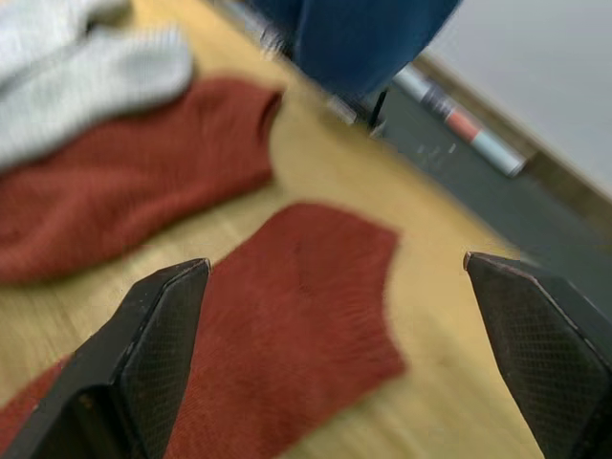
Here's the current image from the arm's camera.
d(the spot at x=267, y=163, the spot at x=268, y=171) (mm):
5
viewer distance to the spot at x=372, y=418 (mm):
162
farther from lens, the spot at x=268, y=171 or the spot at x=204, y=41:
spot at x=204, y=41
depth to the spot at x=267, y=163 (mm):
220
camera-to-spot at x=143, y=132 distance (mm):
216
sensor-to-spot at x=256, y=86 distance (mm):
242
